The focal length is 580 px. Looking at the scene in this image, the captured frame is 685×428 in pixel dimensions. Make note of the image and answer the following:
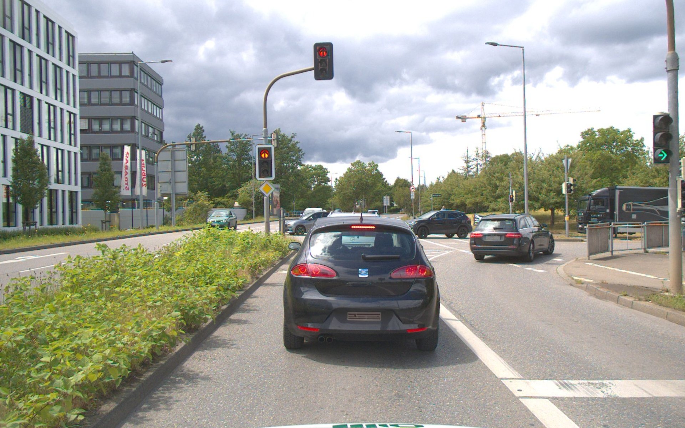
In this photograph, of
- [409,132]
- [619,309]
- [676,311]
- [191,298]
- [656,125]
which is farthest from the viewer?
[409,132]

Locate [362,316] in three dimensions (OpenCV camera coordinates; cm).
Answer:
(14, 102, 579)

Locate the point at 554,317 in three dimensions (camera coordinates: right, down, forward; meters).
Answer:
(3.08, 1.52, 8.59)

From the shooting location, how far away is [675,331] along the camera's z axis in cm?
757

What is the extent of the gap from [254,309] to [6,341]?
4506 millimetres

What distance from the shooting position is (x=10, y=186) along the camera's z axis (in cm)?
4282

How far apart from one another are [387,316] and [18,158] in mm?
36248

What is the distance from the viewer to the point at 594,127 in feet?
217

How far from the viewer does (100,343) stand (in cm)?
441

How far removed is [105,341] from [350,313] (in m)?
2.32

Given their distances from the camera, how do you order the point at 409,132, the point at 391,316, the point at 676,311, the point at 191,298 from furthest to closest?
the point at 409,132 > the point at 676,311 > the point at 191,298 > the point at 391,316

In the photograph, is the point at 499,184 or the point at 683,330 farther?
the point at 499,184

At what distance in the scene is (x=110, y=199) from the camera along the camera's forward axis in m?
47.1

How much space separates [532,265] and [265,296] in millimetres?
9719

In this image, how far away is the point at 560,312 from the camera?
9.05 meters

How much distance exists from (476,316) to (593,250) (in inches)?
436

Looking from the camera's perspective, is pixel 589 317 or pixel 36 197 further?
pixel 36 197

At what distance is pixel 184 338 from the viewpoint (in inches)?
209

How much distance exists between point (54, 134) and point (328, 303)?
52222 millimetres

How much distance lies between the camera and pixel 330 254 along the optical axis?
244 inches

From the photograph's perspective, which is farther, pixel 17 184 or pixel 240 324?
pixel 17 184

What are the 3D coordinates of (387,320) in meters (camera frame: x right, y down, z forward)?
(0.39, 1.05, 5.80)

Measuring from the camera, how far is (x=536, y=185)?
4789 centimetres
